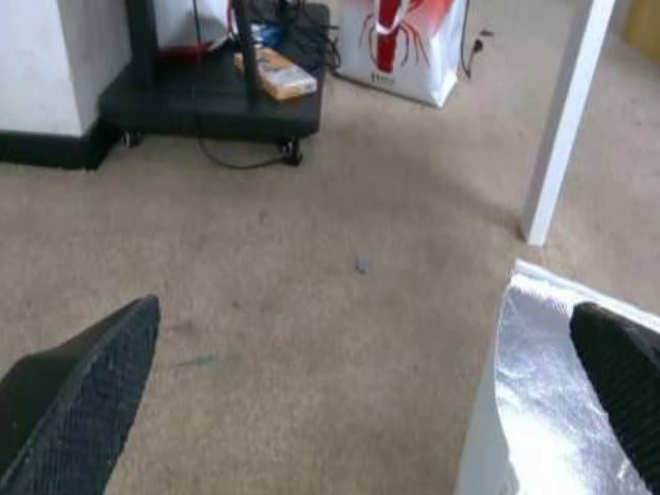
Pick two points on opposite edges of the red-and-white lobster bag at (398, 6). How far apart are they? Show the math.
Actual size ≈ 30.6 cm
Edges: (339, 0), (466, 13)
Size in pixels = √((466 - 339)² + (13 - 0)²) = 128 px
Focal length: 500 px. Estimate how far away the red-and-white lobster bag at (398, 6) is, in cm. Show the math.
Depth = focal length × actual size / size in pixels = 500 × 30.6 / 128 = 119.5 cm
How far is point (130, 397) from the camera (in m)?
0.10
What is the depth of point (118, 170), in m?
0.93
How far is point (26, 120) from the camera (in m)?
0.89
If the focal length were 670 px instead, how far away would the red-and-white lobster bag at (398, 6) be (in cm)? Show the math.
Depth = focal length × actual size / size in pixels = 670 × 30.6 / 128 = 160.2 cm
